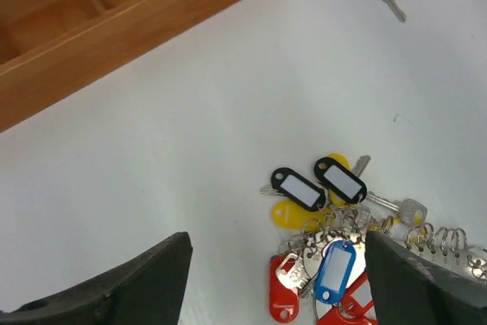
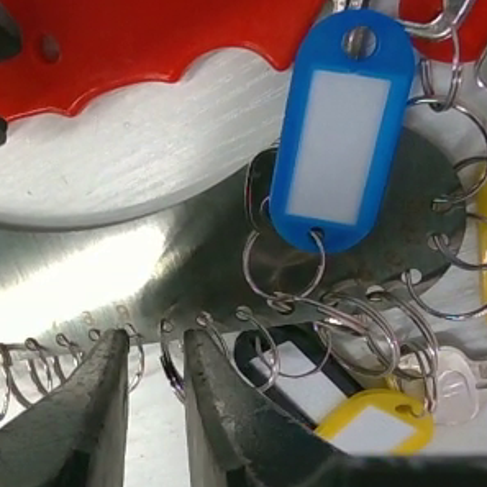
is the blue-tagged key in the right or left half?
Right
